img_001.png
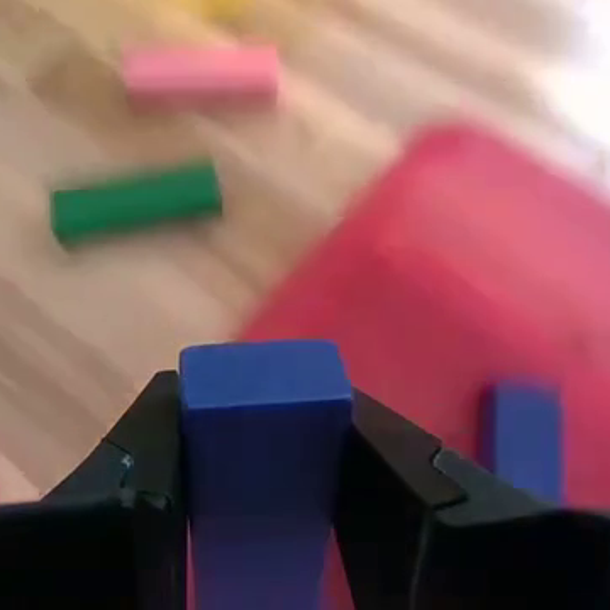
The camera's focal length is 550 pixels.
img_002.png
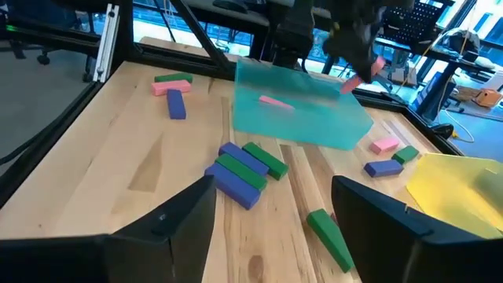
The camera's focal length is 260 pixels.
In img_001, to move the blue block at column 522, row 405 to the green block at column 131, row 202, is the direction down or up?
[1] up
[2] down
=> 1
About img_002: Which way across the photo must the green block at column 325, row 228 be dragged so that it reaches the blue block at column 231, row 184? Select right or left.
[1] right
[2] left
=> 2
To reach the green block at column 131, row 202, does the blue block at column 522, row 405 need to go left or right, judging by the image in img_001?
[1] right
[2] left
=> 2
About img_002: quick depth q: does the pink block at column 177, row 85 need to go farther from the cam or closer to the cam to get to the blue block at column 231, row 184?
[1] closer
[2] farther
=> 1
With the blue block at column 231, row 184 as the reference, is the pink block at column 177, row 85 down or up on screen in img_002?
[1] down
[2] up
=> 2
